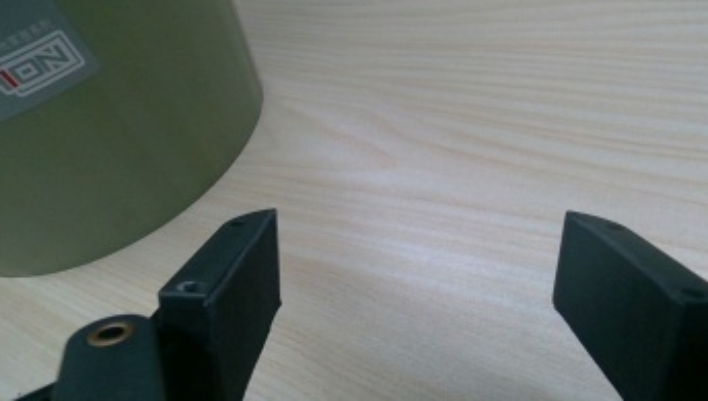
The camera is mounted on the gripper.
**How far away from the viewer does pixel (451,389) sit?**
12.2 cm.

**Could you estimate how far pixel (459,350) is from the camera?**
12.8 cm.

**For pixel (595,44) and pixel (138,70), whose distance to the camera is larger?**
Pixel (595,44).

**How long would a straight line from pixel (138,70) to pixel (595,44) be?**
19.2 cm.

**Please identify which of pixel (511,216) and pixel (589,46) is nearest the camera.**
Pixel (511,216).

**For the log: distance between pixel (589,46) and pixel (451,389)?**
16.9 cm.

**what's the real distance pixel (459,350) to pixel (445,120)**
10.1 cm.

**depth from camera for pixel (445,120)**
19.1 cm.

